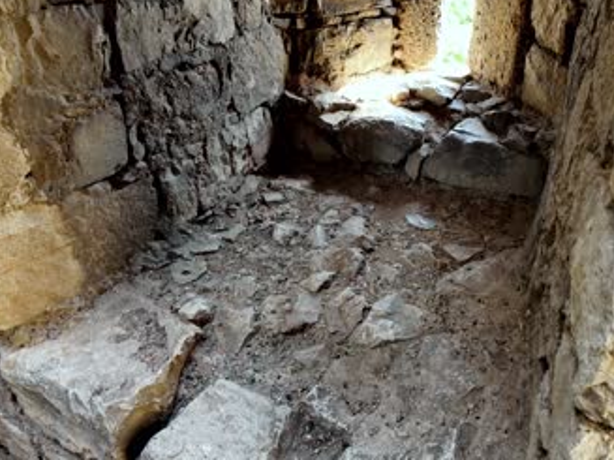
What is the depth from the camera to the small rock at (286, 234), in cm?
206.7
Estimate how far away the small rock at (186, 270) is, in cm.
191.3
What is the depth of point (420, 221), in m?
2.074
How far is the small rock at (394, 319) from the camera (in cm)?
163.7
